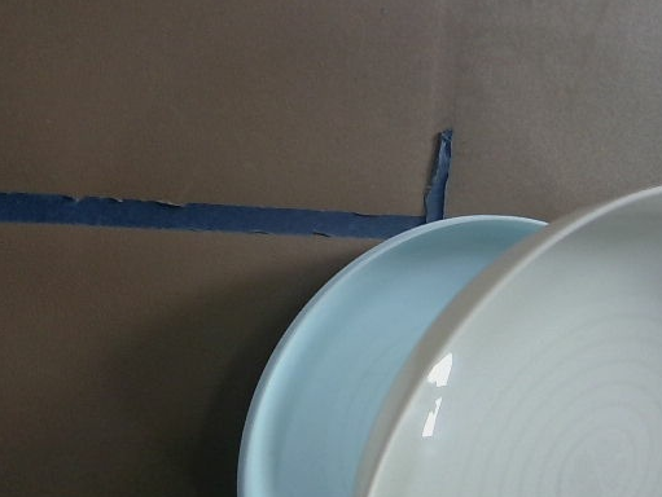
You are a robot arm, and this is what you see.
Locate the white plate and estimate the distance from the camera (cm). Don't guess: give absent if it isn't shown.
[566, 400], 18.3cm

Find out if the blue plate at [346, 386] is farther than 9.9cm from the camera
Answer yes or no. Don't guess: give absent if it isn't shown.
Yes.

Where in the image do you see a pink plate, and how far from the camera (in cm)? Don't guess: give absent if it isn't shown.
absent

